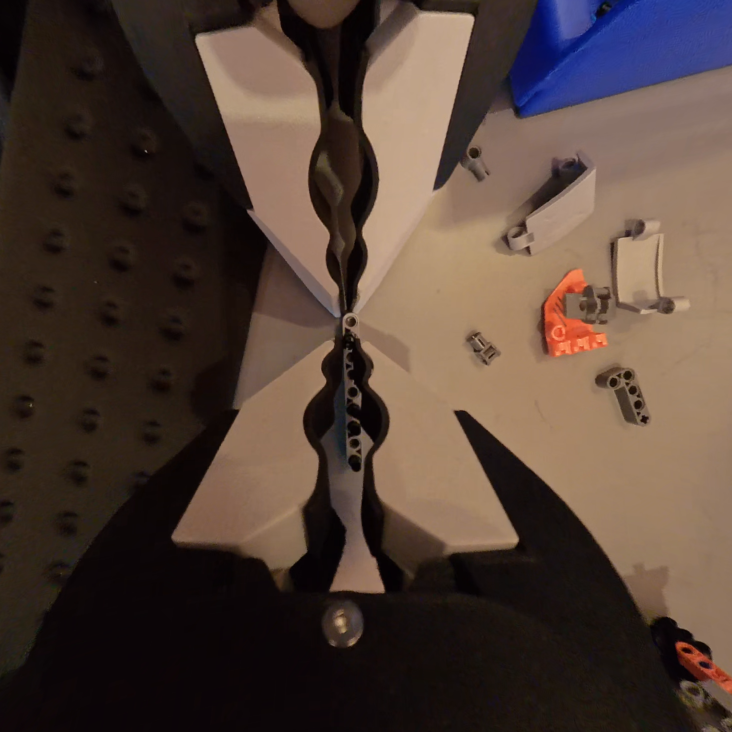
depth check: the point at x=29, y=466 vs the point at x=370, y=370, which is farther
point at x=29, y=466
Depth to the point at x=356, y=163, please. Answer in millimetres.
166
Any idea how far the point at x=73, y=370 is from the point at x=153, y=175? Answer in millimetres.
82
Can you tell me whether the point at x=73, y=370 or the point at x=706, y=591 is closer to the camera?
point at x=73, y=370
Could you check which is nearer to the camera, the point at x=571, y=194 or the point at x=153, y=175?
point at x=153, y=175
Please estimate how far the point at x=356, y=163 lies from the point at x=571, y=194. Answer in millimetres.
94
